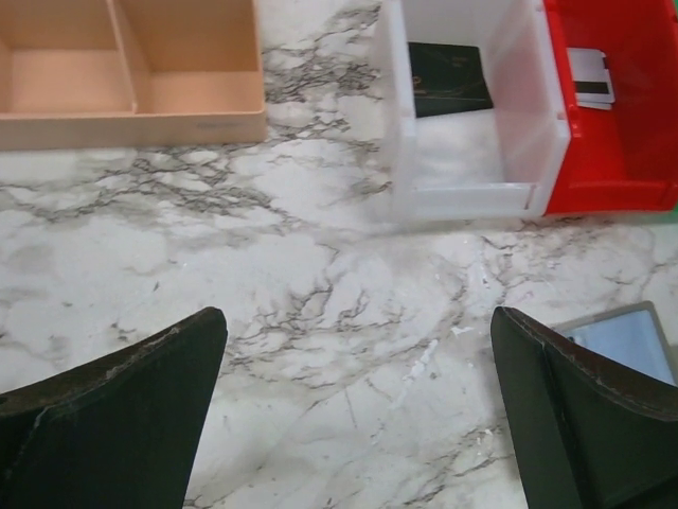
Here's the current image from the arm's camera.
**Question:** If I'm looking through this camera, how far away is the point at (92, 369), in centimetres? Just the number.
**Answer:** 9.7

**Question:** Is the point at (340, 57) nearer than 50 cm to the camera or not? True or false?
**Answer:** true

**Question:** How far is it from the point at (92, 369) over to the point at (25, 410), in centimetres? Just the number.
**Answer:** 2.5

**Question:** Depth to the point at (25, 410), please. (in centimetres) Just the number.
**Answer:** 7.2

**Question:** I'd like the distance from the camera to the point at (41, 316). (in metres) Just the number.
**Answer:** 0.315

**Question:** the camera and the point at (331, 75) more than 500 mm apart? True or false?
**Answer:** false

